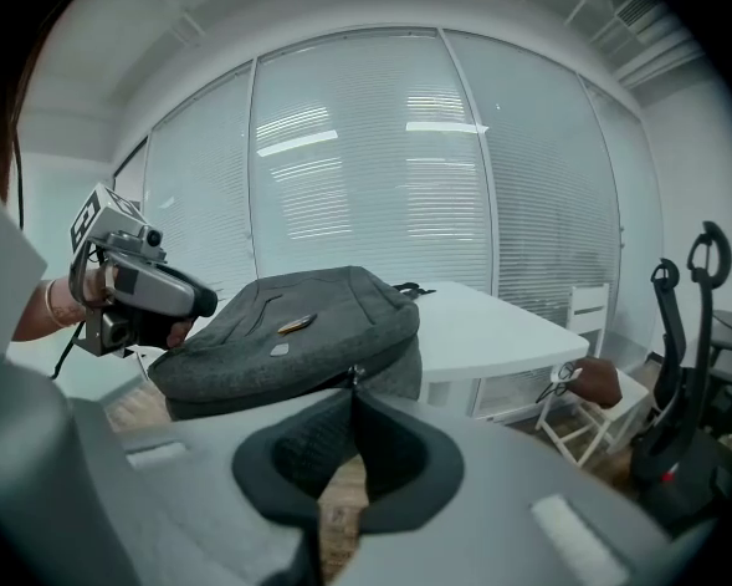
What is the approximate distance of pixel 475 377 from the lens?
18.1 cm

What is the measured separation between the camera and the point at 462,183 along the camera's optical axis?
68.3 centimetres

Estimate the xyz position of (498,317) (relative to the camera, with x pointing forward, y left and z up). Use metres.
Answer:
(0.317, -0.254, -0.046)

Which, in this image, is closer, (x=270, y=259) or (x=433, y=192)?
(x=433, y=192)

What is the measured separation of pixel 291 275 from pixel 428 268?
0.549 metres

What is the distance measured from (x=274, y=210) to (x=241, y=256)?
281mm

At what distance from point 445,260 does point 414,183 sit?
343 millimetres

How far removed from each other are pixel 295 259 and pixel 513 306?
0.804 metres

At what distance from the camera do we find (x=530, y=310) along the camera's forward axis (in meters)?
0.748

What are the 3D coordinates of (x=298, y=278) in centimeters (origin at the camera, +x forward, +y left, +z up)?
(43.9, 16.3, 3.7)

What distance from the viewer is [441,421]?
67mm

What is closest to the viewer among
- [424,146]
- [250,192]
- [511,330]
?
[511,330]

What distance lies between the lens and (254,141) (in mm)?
696

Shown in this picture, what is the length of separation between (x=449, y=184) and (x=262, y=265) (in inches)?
35.57

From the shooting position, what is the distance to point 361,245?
76.6cm

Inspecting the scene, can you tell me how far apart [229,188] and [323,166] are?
51.2cm

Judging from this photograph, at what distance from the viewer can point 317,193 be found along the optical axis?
0.735 meters

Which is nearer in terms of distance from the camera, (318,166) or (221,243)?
(318,166)

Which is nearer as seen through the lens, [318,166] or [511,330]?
[511,330]

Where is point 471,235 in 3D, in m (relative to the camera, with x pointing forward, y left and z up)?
(0.723, -0.446, 0.242)

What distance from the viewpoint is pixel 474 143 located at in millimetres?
639

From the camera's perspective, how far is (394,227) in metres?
0.742

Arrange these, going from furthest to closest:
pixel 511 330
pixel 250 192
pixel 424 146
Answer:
pixel 250 192, pixel 424 146, pixel 511 330
